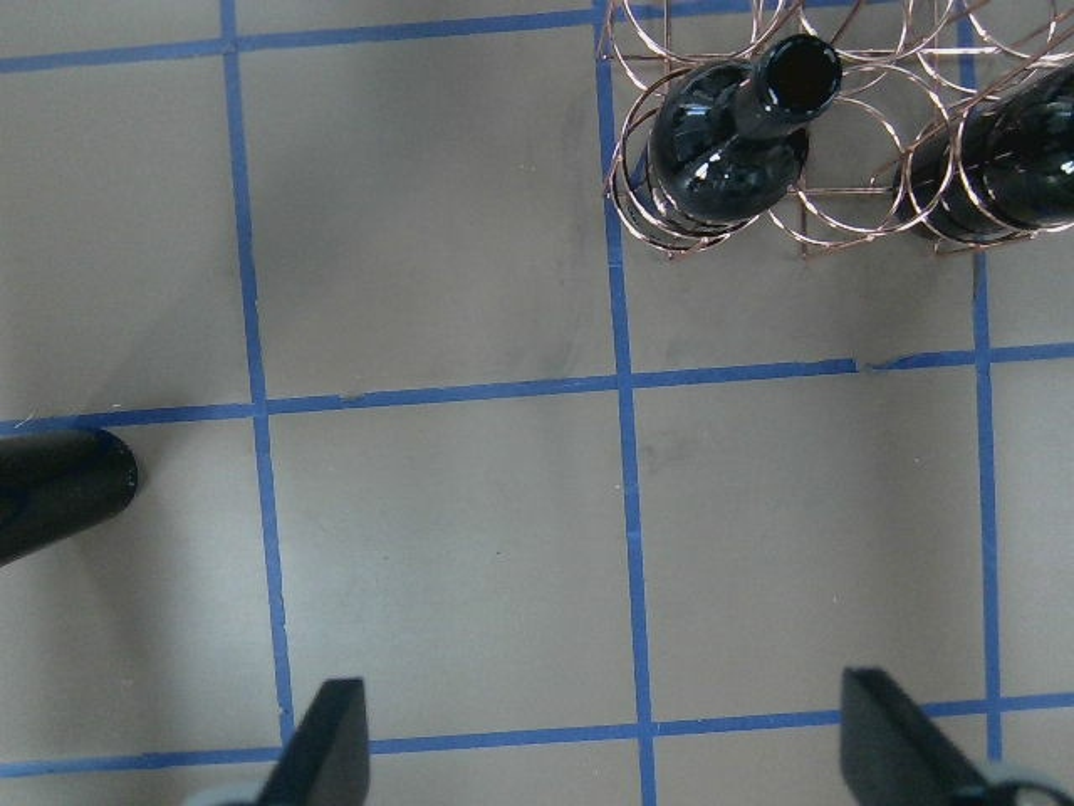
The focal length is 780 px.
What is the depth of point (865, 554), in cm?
52.1
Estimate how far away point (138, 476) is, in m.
0.52
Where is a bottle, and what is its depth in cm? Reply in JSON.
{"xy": [729, 141], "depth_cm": 32.6}
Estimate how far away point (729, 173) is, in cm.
33.6
